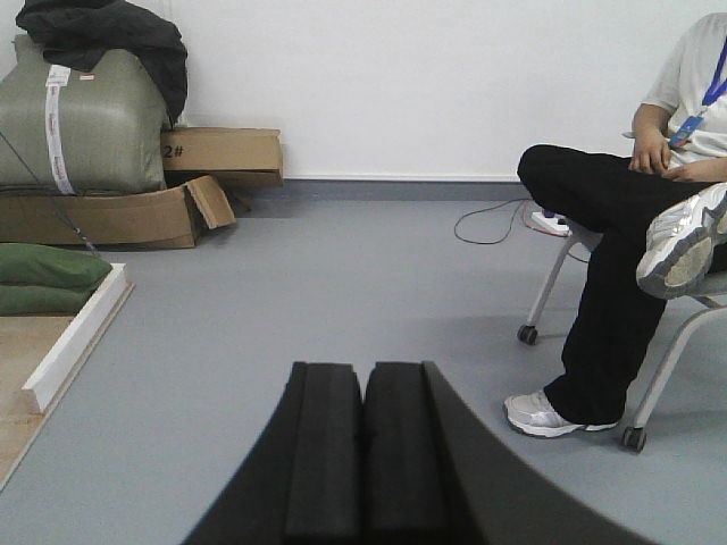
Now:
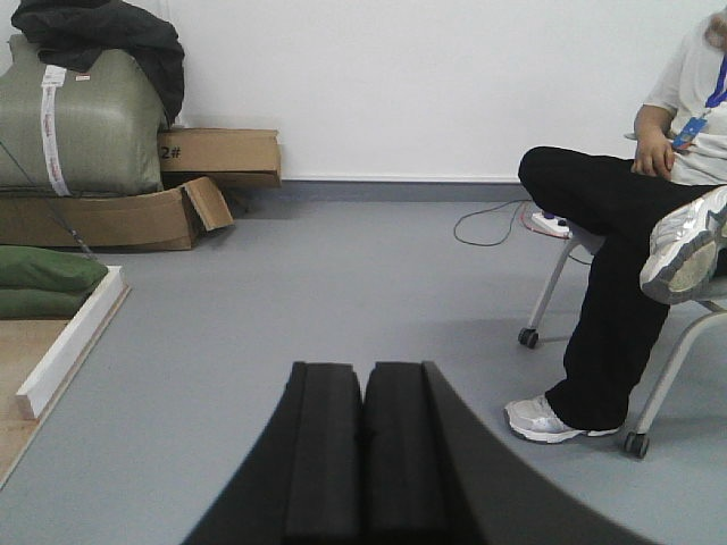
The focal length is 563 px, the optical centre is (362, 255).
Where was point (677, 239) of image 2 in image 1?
[673, 235]
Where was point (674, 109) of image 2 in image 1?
[672, 108]
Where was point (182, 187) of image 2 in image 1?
[185, 186]
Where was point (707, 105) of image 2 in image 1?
[703, 103]
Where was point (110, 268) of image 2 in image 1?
[114, 265]
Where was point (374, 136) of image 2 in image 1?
[375, 136]
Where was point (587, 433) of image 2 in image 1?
[585, 427]
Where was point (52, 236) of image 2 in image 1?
[56, 234]
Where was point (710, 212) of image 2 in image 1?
[706, 209]
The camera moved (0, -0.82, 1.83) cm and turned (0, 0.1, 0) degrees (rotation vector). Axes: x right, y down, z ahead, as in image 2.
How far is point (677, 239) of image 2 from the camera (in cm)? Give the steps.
Same point in image 1: (673, 235)
Lens distortion: small
With the camera's turn undone = (673, 235) rotated by (0, -0.1, 0) degrees = (672, 235)
Parallax in x = 672 - 677 = -5 px, too small to triangulate
Estimated depth ≈ 97.7 cm
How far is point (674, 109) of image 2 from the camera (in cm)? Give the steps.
Same point in image 1: (672, 108)
Lens distortion: small
With the camera's turn undone = (672, 108) rotated by (0, -0.1, 0) degrees = (671, 108)
Parallax in x = 671 - 674 = -3 px, too small to triangulate
Estimated depth ≈ 148.0 cm
